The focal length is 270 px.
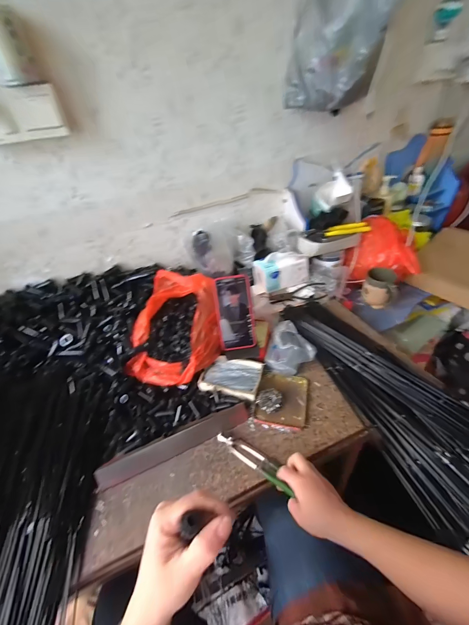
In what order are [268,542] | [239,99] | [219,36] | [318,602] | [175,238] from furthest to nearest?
1. [175,238]
2. [239,99]
3. [219,36]
4. [268,542]
5. [318,602]

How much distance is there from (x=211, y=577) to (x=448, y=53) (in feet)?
6.052

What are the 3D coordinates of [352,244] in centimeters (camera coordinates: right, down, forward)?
(37.6, -21.7, 85.7)

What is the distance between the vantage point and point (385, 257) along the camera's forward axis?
2.720 ft

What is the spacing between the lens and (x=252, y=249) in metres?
0.818

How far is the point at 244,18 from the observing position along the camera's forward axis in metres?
0.613

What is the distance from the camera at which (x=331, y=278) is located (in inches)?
31.65

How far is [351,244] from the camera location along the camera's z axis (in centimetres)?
85.8

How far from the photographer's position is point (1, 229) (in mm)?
650

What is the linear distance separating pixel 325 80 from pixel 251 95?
18.7cm

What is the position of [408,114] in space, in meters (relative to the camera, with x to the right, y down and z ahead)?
(0.626, -0.713, 0.968)

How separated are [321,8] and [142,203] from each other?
1.957 ft

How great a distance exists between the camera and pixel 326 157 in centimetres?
86.8

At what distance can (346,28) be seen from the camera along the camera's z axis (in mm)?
574

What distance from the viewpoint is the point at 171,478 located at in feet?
1.567

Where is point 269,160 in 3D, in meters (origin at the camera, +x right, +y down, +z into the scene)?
(0.107, -0.470, 0.833)

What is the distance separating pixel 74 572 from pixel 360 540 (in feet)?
1.307

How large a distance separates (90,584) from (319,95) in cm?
106.7

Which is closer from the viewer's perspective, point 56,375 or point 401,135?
point 56,375

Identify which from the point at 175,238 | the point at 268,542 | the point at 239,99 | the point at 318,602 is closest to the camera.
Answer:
the point at 318,602

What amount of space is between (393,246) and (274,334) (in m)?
0.483

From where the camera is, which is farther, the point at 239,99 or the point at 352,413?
the point at 239,99

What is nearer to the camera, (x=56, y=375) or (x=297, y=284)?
(x=56, y=375)
